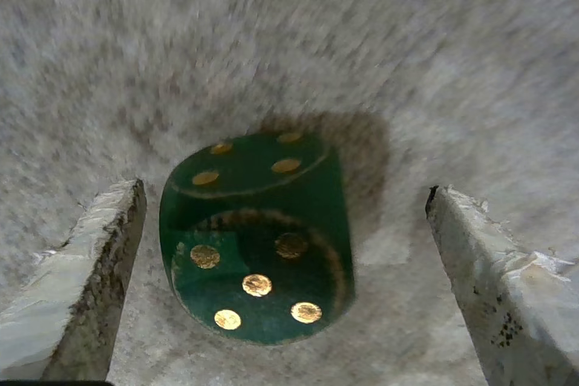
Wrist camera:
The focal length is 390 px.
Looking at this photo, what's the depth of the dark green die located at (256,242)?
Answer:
Around 9.6cm.
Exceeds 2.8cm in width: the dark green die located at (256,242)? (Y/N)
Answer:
Y.
